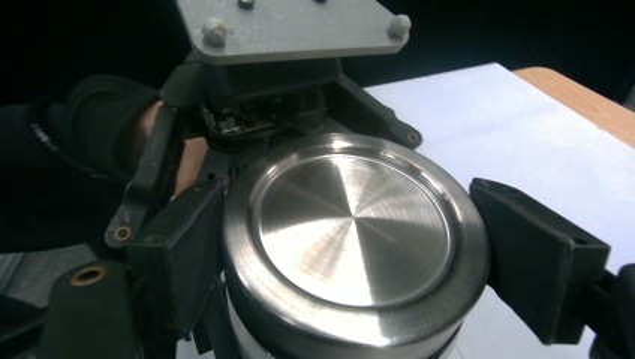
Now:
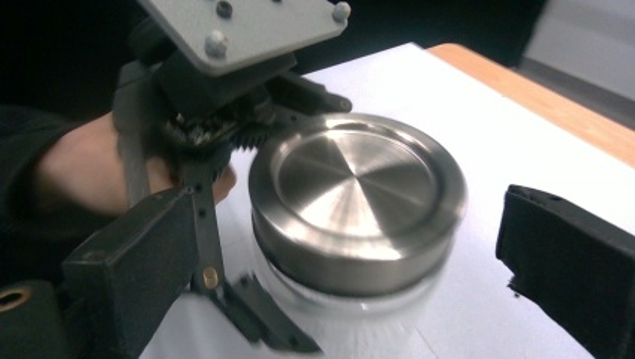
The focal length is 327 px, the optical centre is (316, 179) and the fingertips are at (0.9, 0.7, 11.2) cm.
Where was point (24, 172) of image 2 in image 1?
[124, 131]
